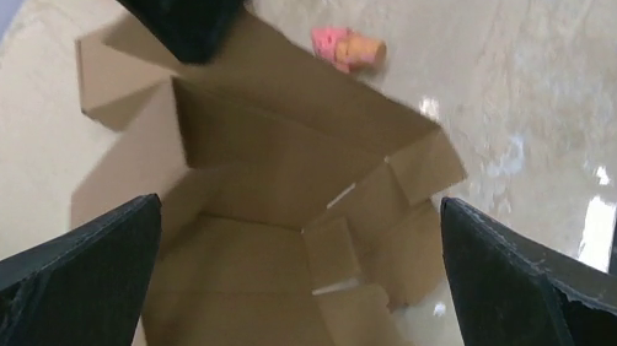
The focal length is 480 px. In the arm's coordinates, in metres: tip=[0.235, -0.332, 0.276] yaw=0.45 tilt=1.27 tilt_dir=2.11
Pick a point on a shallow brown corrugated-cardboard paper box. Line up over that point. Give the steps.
Shallow brown corrugated-cardboard paper box: at (294, 178)
Spot straight below the gripper: (405, 285)
Error right in the image ≈ -0.052 m
Error up in the image ≈ 0.056 m
Image right, in the arm's axes = (cos(yaw), sin(yaw)) = (cos(0.45), sin(0.45)) = (0.900, 0.435)
Image up, in the arm's axes = (-sin(yaw), cos(yaw)) = (-0.435, 0.900)
Move = error right * image right + error up * image up = -0.052 * (0.900, 0.435) + 0.056 * (-0.435, 0.900) = (-0.071, 0.028) m
Goal = tip + move = (0.235, -0.332) + (-0.071, 0.028) = (0.164, -0.304) m
Distance to move = sqrt((-0.071)^2 + 0.028^2) = 0.076 m
Lined up before moving (within 0.02 m)? 0.076 >= 0.02, so no
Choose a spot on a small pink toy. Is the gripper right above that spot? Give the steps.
Small pink toy: at (343, 47)
Spot straight below the gripper: (405, 285)
Error right in the image ≈ -0.036 m
Error up in the image ≈ 0.202 m
Image right, in the arm's axes = (cos(yaw), sin(yaw)) = (cos(0.45), sin(0.45)) = (0.900, 0.435)
Image up, in the arm's axes = (-sin(yaw), cos(yaw)) = (-0.435, 0.900)
Move = error right * image right + error up * image up = -0.036 * (0.900, 0.435) + 0.202 * (-0.435, 0.900) = (-0.120, 0.166) m
Goal = tip + move = (0.235, -0.332) + (-0.120, 0.166) = (0.115, -0.166) m
Distance to move = sqrt((-0.120)^2 + 0.166^2) = 0.205 m
Lined up (within 0.02 m)? 0.205 >= 0.02, so no
